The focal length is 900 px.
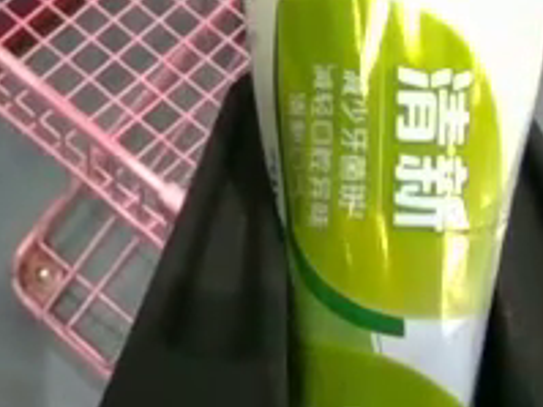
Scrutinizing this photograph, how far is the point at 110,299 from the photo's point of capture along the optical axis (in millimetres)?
1207

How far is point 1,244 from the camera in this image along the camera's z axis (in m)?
1.221

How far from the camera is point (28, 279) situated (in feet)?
3.702

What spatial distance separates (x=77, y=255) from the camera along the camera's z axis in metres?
1.213

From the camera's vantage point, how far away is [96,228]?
1.231m

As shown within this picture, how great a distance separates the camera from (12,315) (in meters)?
1.204
